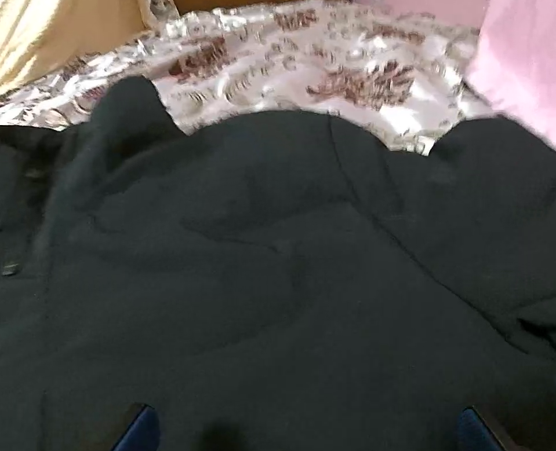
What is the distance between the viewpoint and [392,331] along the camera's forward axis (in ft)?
0.464

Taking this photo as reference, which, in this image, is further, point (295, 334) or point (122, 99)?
point (122, 99)

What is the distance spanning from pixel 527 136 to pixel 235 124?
9.03 inches

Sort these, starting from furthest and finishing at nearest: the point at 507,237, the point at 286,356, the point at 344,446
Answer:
the point at 507,237 → the point at 286,356 → the point at 344,446

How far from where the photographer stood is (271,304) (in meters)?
0.161

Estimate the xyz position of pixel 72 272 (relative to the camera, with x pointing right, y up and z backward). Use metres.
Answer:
(-0.125, -0.022, -0.191)

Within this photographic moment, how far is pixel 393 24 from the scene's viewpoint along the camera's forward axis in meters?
0.732

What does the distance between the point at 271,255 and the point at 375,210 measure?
6.9 centimetres

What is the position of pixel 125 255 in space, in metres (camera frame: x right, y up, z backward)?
(-0.089, -0.014, -0.195)

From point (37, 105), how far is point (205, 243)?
2.006ft

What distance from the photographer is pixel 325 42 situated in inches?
24.98

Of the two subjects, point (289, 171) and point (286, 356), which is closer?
point (286, 356)

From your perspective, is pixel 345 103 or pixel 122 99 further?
pixel 345 103

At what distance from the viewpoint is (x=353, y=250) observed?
181 millimetres

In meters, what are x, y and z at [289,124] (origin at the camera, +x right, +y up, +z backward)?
(0.008, 0.082, -0.281)

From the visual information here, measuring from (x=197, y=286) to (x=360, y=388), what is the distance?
0.093 metres

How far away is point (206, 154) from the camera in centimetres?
25.8

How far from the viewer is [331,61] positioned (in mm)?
531

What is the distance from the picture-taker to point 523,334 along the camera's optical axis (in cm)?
13.2

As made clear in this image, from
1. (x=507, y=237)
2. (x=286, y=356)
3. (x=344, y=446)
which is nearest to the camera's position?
(x=344, y=446)

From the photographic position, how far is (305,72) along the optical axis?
48.6 centimetres

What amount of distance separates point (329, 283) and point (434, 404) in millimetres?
74

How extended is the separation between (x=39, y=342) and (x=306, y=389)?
0.145m
